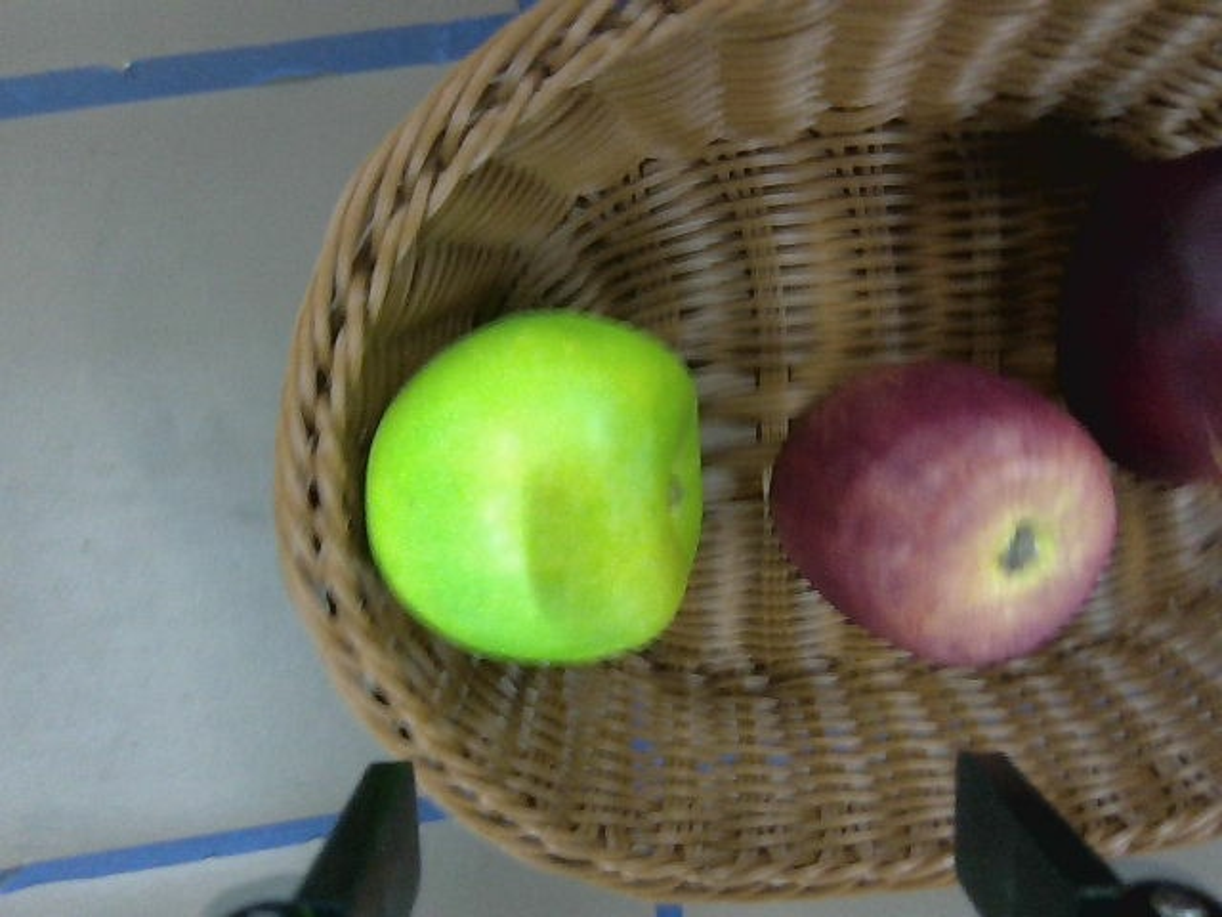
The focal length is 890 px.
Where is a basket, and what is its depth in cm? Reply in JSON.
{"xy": [575, 113], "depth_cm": 19.4}
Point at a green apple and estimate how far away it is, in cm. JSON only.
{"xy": [535, 488], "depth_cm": 18.8}
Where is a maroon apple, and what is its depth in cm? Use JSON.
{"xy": [1156, 325], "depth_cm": 20.8}
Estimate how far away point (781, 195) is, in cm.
24.3
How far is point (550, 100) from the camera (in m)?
0.18
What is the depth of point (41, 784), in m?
0.28
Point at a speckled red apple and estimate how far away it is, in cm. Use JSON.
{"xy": [946, 512], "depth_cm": 20.5}
